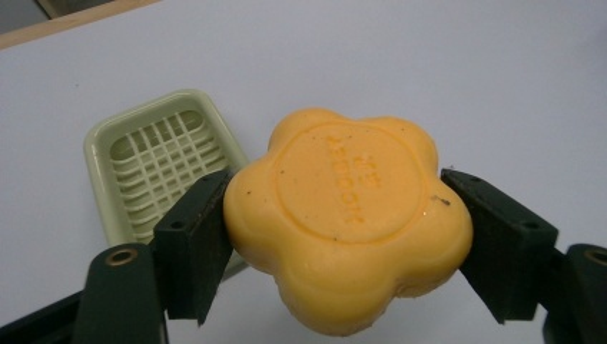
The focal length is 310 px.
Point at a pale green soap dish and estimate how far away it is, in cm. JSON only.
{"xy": [165, 142], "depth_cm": 21.3}
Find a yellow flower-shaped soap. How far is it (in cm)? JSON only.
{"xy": [348, 222], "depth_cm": 6.7}
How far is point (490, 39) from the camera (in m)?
0.29
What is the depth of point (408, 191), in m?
0.07
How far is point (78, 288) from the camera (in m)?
0.18
